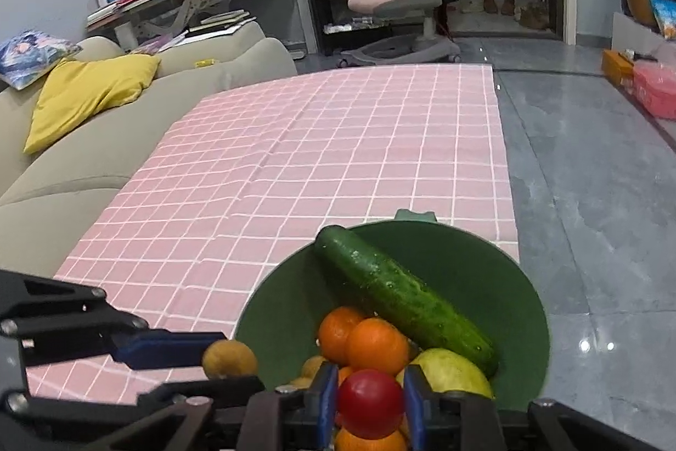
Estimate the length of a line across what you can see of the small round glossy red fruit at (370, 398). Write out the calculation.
True size ≈ 2.3 cm
Opposite edges: (370, 369), (370, 439)
Size in the image = 439 - 369 = 70 px
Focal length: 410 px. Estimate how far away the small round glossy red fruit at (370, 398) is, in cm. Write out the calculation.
Distance = focal length × true size / size in the image = 410 × 2.3 / 70 = 13.5 cm
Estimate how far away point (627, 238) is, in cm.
93.7
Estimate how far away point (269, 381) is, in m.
0.268
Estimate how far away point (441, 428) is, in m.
0.092
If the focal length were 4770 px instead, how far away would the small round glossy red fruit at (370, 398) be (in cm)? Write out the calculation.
Distance = focal length × true size / size in the image = 4770 × 2.3 / 70 = 156.7 cm
